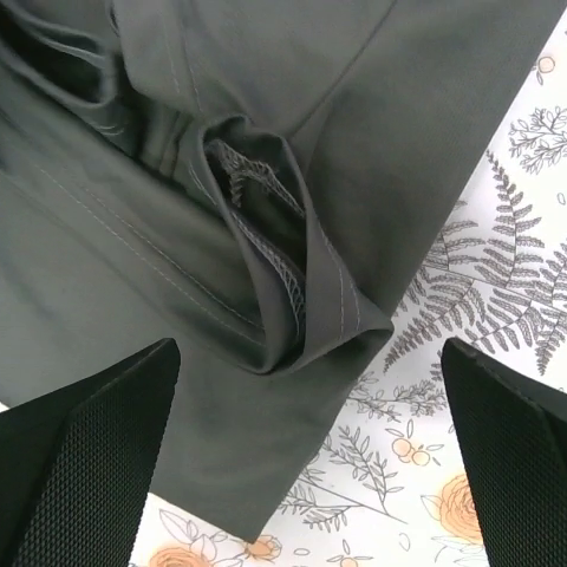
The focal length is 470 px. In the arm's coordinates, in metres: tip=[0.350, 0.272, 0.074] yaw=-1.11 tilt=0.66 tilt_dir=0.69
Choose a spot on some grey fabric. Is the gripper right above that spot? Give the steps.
Grey fabric: pixel (115, 215)
Going straight down, the gripper lands at: (311, 344)
Gap right in the picture ~ -0.086 m
Gap up in the picture ~ 0.038 m
Picture right, in the arm's axes = (cos(yaw), sin(yaw)) = (cos(-1.11), sin(-1.11)) = (0.445, -0.896)
Picture up, in the arm's axes = (-sin(yaw), cos(yaw)) = (0.896, 0.445)
Move = gap right * picture right + gap up * picture up = -0.086 * (0.445, -0.896) + 0.038 * (0.896, 0.445) = (-0.004, 0.094) m
Target = tip + move = (0.350, 0.272) + (-0.004, 0.094) = (0.346, 0.366) m
Distance to move = sqrt((-0.004)**2 + 0.094**2) = 0.094 m
Lined up (within 0.02 m)? 0.094 >= 0.02, so no
